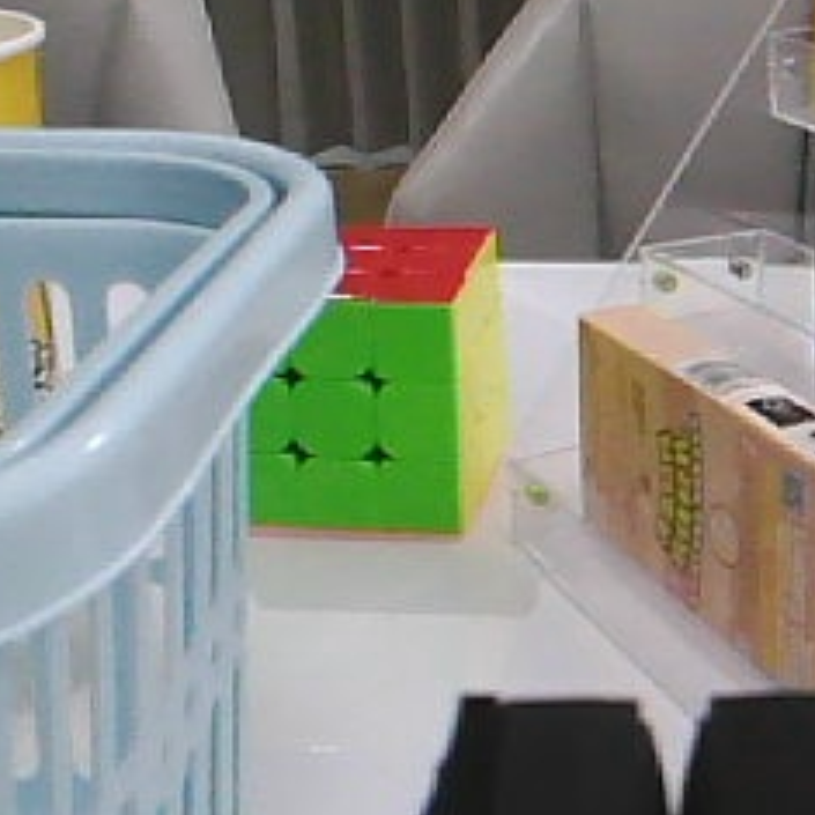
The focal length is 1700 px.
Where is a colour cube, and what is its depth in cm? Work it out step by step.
Pixel: (383, 421)
Edges: (376, 530), (386, 225)
Apparent span = sqrt((386 - 376)**2 + (530 - 225)**2) = 305 px
True span ~ 11.8 cm
Distance from the camera = focal length * true span / apparent span = 1700 * 11.8 / 305 = 65.8 cm
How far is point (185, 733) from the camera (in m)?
0.34
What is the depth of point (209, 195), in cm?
38.1
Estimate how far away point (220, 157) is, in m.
0.39
